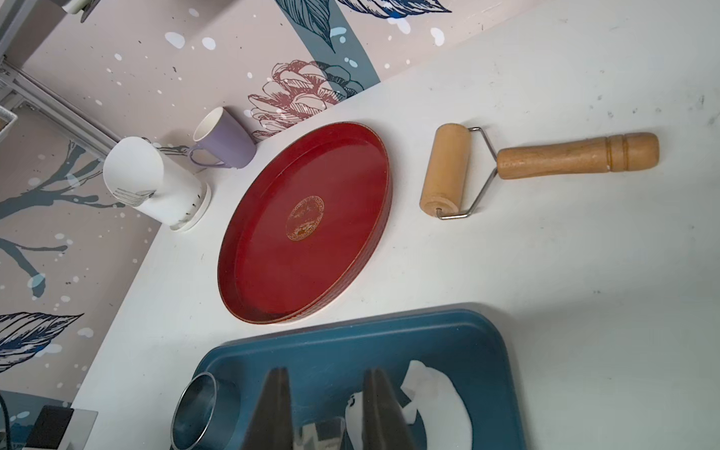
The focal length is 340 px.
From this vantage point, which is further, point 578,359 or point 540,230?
point 540,230

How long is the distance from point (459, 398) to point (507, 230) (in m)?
0.143

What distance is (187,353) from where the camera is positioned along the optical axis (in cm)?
49.5

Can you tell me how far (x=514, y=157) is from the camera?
0.320 meters

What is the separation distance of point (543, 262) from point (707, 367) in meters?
0.105

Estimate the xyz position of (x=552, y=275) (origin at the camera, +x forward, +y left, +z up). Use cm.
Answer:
(28.8, -15.4, -3.6)

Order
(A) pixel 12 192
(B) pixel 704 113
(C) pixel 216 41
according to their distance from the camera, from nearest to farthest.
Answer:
(B) pixel 704 113, (C) pixel 216 41, (A) pixel 12 192

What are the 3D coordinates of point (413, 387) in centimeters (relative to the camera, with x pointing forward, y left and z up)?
(28.6, -4.2, -11.9)

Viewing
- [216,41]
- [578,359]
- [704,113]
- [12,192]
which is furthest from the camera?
[12,192]

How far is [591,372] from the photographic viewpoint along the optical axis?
24.7 cm

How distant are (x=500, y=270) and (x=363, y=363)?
149 millimetres

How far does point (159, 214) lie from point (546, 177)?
65.4cm

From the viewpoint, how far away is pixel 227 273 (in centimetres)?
51.1

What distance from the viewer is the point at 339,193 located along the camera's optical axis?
1.574 ft

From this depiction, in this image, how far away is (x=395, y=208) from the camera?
413 mm

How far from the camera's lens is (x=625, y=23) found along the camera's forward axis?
1.188ft

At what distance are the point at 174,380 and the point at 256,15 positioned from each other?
531 millimetres

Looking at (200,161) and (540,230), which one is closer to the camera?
(540,230)

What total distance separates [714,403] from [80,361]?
2.982ft

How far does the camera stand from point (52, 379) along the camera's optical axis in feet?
2.097

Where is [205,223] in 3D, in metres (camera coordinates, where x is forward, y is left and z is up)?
(0.665, 0.309, 0.005)

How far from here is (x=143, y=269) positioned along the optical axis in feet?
2.365

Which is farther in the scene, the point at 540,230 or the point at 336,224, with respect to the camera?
the point at 336,224
